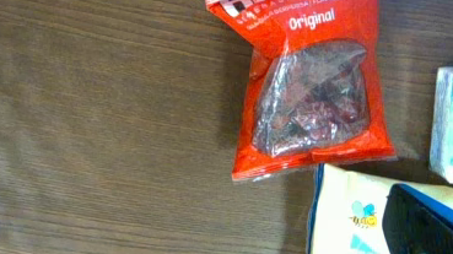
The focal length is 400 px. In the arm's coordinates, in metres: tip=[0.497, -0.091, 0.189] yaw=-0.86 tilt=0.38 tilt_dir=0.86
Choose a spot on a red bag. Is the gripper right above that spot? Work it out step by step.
Red bag: pixel (307, 48)
Where the gripper would land: (206, 93)
Error right in the picture: about 0.058 m
Error up in the picture: about 0.034 m
Picture right, in the arm's axes = (cos(yaw), sin(yaw)) = (cos(-0.86), sin(-0.86)) = (0.652, -0.758)
Picture up, in the arm's axes = (-sin(yaw), cos(yaw)) = (0.758, 0.652)
Move = error right * picture right + error up * picture up = 0.058 * (0.652, -0.758) + 0.034 * (0.758, 0.652) = (0.064, -0.022) m
New position = tip + move = (0.497, -0.091) + (0.064, -0.022) = (0.561, -0.113) m
Length of the move = sqrt(0.064^2 + (-0.022)^2) = 0.068 m
Lined up (within 0.02 m)? 0.068 >= 0.02, so no
